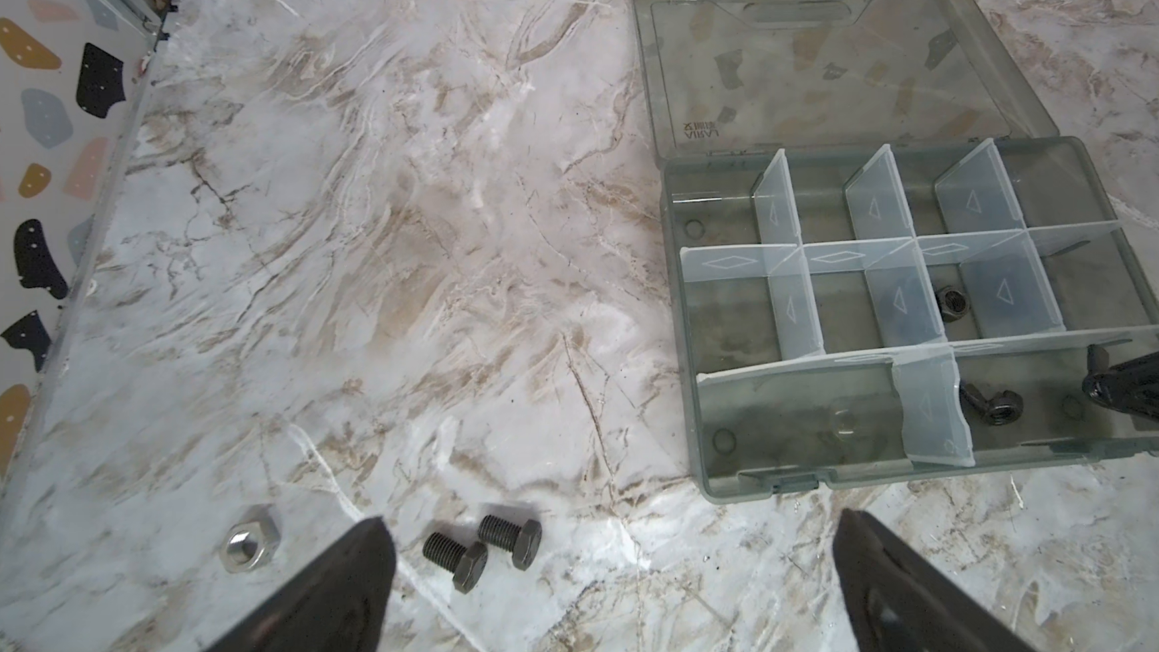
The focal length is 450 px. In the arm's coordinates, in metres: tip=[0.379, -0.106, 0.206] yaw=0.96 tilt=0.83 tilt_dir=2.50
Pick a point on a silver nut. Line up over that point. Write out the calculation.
Silver nut: at (251, 544)
Where the gripper would land: (601, 497)
Gap right in the image ≈ -0.207 m
Gap up in the image ≈ -0.020 m
Image right, in the arm's axes = (cos(yaw), sin(yaw)) = (cos(0.96), sin(0.96)) = (0.574, 0.819)
Image up, in the arm's axes = (-sin(yaw), cos(yaw)) = (-0.819, 0.574)
Move = gap right · image right + gap up · image up = -0.207 · (0.574, 0.819) + (-0.020) · (-0.819, 0.574) = (-0.102, -0.181) m
Goal = tip + move = (0.379, -0.106) + (-0.102, -0.181) = (0.277, -0.287) m
Distance to move = √((-0.102)² + (-0.181)²) = 0.208 m
Lined up already (within 0.02 m)? 0.208 ≥ 0.02, so no
